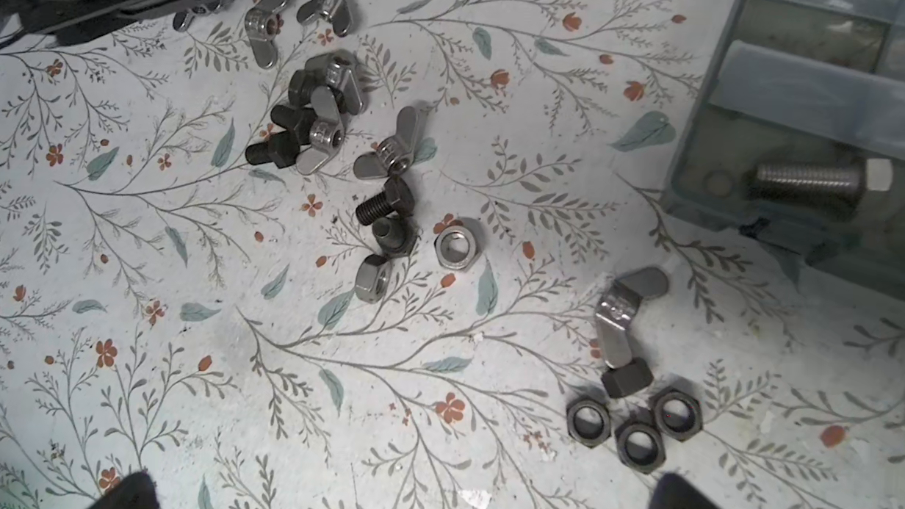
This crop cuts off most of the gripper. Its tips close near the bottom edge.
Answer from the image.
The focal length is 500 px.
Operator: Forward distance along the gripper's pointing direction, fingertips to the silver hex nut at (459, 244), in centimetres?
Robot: 19.4 centimetres along the approach axis.
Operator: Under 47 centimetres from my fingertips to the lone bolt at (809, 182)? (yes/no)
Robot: Yes.
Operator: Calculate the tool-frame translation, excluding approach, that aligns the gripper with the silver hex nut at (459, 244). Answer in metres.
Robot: Move the gripper 0.036 metres to the right and 0.058 metres down.
